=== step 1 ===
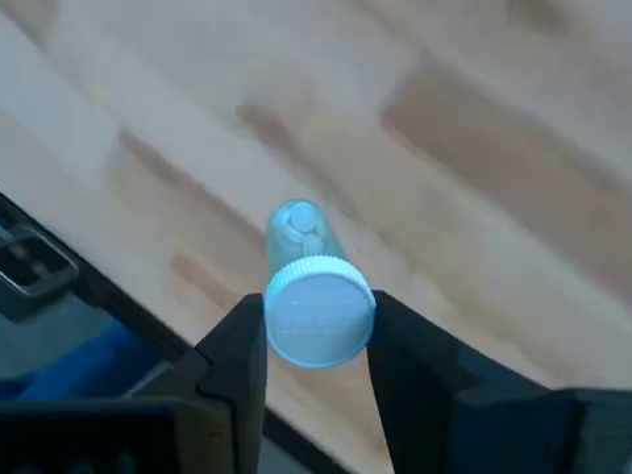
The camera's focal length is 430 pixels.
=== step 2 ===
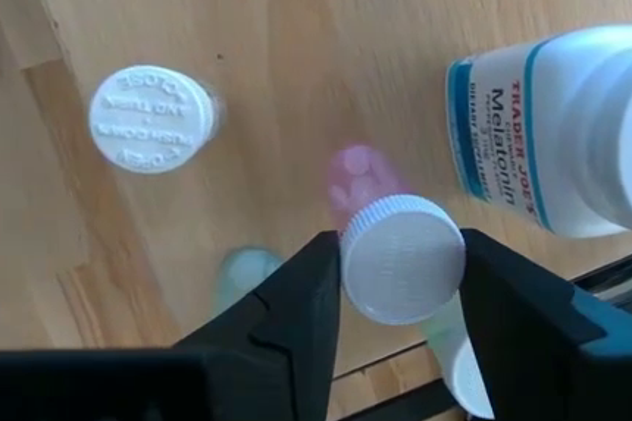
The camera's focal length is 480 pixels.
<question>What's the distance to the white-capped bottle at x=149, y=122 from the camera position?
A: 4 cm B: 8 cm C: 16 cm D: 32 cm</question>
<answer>B</answer>
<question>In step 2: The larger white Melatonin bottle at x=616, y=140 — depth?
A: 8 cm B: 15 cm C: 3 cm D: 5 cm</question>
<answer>A</answer>
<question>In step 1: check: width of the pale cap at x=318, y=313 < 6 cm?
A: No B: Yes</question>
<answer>B</answer>
